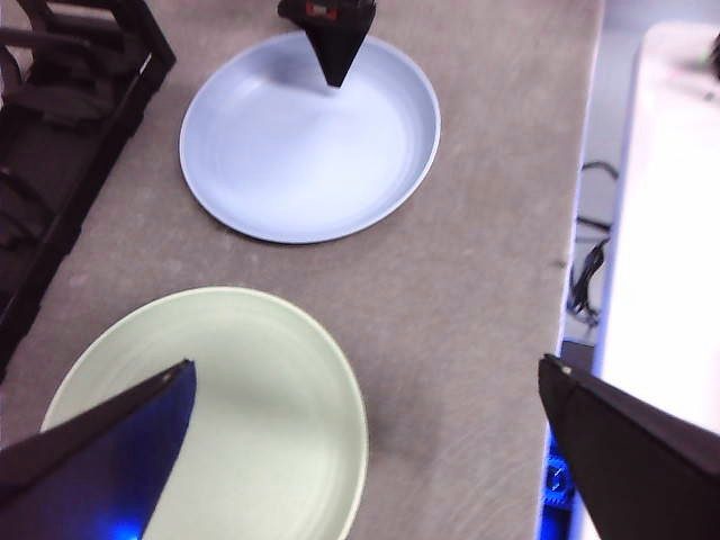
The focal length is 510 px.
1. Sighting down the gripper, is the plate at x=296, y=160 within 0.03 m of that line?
No
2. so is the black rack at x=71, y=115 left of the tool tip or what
Yes
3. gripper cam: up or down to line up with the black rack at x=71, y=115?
Up
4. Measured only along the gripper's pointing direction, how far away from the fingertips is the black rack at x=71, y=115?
0.332 m
